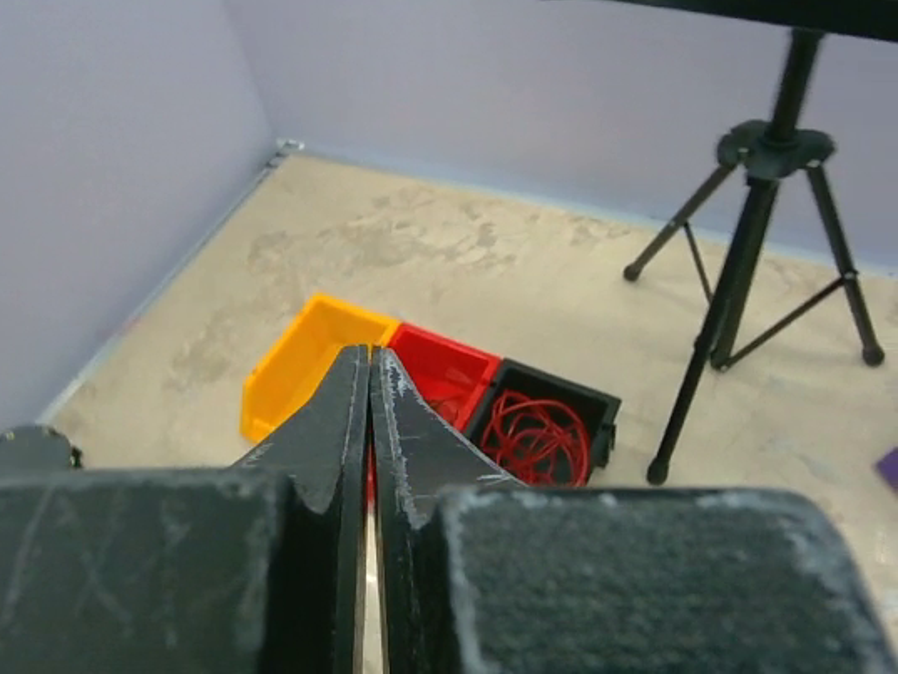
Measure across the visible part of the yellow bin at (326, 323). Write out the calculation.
True size ≈ 16.7 cm
Edge pixels: (242, 403), (362, 309)
Size in the image = √((362 - 242)² + (403 - 309)²) = 152 px
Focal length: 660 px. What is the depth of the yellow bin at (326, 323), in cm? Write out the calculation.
Distance = focal length · true size / size in the image = 660 · 16.7 / 152 = 72.5 cm
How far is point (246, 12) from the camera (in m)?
0.985
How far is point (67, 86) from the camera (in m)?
0.817
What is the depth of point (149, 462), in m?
0.765
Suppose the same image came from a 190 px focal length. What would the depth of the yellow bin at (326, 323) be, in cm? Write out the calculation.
Distance = focal length · true size / size in the image = 190 · 16.7 / 152 = 20.9 cm
